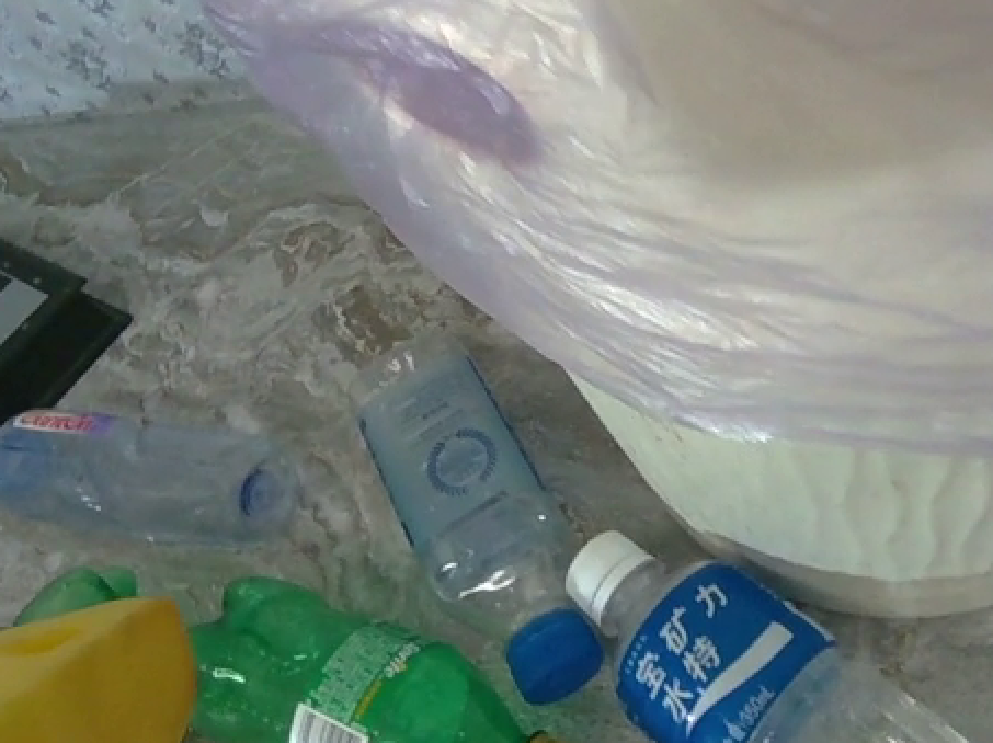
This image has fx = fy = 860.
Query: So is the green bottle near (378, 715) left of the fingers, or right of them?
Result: Left.
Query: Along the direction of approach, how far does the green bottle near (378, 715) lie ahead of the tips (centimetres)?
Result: 12.8 cm.
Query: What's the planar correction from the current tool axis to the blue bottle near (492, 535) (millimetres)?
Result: 41 mm left and 136 mm down.
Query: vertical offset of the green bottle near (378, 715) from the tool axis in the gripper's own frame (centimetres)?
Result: 16.8 cm down.
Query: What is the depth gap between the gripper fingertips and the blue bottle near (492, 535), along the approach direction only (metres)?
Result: 0.180 m.
